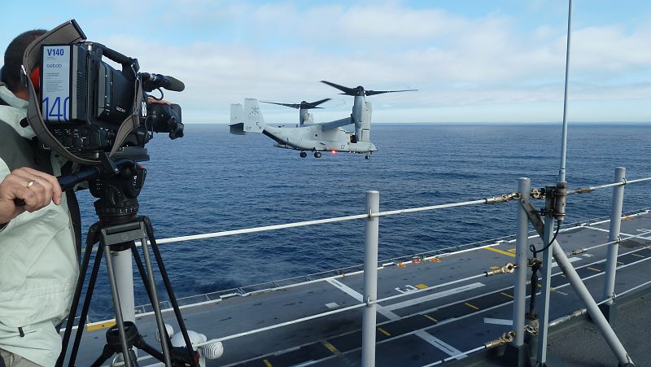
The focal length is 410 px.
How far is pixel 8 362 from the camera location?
196cm

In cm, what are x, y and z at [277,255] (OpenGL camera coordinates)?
(-432, -658, -3738)

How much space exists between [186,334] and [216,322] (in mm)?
13812

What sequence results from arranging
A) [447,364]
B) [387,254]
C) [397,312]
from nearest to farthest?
[447,364]
[397,312]
[387,254]

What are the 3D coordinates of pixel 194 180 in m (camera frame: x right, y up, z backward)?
(-23.38, 0.58, -73.69)

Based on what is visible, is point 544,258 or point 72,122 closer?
point 72,122

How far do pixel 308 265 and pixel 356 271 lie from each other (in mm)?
10188

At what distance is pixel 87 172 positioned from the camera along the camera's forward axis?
1916mm

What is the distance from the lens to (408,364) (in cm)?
1160

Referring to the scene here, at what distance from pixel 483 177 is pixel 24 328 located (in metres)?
77.9

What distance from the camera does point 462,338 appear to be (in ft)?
43.1

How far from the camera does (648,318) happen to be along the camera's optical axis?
5.56 metres

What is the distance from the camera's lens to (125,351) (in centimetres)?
210

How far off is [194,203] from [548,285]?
54905 mm

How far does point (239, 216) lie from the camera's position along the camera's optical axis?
4922 centimetres

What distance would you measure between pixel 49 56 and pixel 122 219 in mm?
856

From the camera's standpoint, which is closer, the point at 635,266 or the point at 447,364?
the point at 447,364

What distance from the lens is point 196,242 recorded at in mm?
41250

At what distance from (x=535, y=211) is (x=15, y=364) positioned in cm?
427

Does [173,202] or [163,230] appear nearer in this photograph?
[163,230]

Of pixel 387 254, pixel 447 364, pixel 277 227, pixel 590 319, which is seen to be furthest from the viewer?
pixel 387 254

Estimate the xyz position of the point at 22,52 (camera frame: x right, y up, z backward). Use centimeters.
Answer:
(-160, 69, -217)

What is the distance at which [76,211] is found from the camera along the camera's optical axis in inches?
90.8
